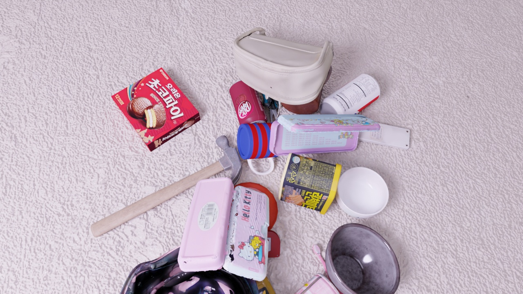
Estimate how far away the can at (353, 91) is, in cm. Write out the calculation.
Opposite edges: (320, 113), (374, 78)
Real size ≈ 14.7 cm
Size in the image = √((374 - 320)² + (113 - 78)²) = 64 px
Focal length ≈ 370 px
Distance = focal length · real size / size in the image = 370 · 14.7 / 64 = 85.0 cm
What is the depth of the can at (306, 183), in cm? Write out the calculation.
Opposite edges: (282, 176), (336, 190)
Real size ≈ 11.2 cm
Size in the image = √((336 - 282)² + (190 - 176)²) = 56 px
Distance = focal length · real size / size in the image = 370 · 11.2 / 56 = 74.0 cm
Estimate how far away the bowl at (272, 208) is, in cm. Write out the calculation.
Opposite edges: (237, 184), (271, 229)
Real size ≈ 11.6 cm
Size in the image = √((271 - 237)² + (229 - 184)²) = 56 px
Distance = focal length · real size / size in the image = 370 · 11.6 / 56 = 76.6 cm
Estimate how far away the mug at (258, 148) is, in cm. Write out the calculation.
Opposite edges: (256, 122), (256, 174)
Real size ≈ 11.1 cm
Size in the image = 174 - 122 = 52 px
Distance = focal length · real size / size in the image = 370 · 11.1 / 52 = 79.0 cm
